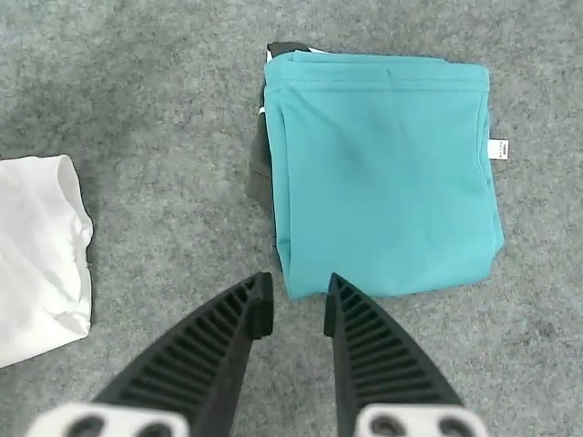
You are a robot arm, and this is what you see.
<question>distance camera the white shirt at [36, 256]
I need it in inches. Answer in JSON.</question>
<answer>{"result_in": 11.3}</answer>
<question>distance camera the dark garment at [260, 174]
I need it in inches. Answer in JSON.</question>
<answer>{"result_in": 11.6}</answer>
<question>distance camera the teal shirt at [383, 174]
I need it in inches. Answer in JSON.</question>
<answer>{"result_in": 11.0}</answer>
<question>distance camera the surface at [72, 208]
I need it in inches. Answer in JSON.</question>
<answer>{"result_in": 11.6}</answer>
<question>distance camera the surface at [215, 106]
I need it in inches. Answer in JSON.</question>
<answer>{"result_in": 12.3}</answer>
